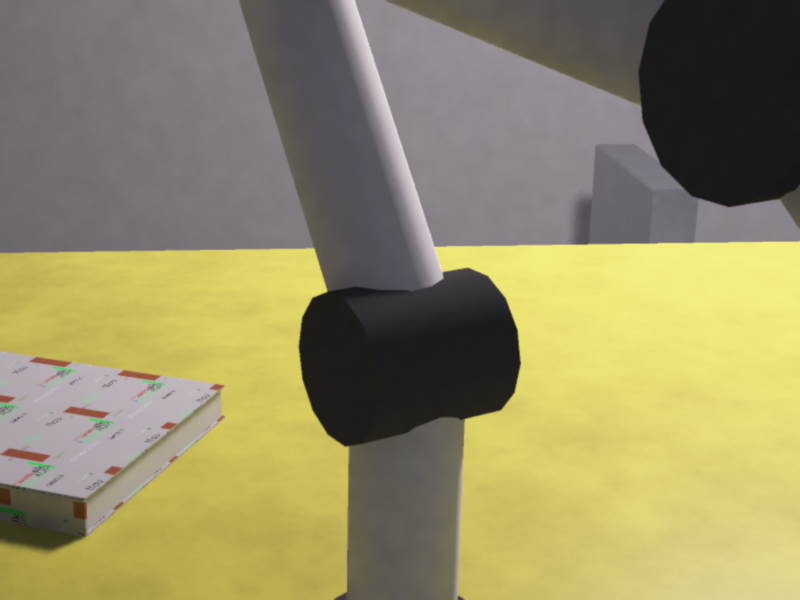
Please compute the straight-line distance between the point at (113, 335) and the point at (779, 136). I need it in centimetres. Answer in JSON.

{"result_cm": 72.0}

Let me check the distance from the point at (285, 431) to the point at (777, 204). I need it in centimetres. Answer in JSON.

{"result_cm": 247.4}

Has the point at (343, 395) got more than 30 centimeters of space between it and the camera? Answer in JSON.

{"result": true}

Please tell me the depth of the point at (84, 502) as seen from the camera. I need it in centimetres. Answer in JSON.

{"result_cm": 68.7}

Could you work out the distance between the point at (343, 395) and the point at (84, 502) in centimetres? Answer in JSON.

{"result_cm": 23.9}

does the point at (777, 204) sit closer to the lens than the point at (779, 136) does
Answer in JSON.

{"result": false}

What is the depth value of the point at (113, 335) in centimetres? Answer in JSON.

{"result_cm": 97.4}

Tell me the distance from the viewpoint to the point at (285, 431). I need it in centimetres. Answer in JSON.

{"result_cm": 82.3}

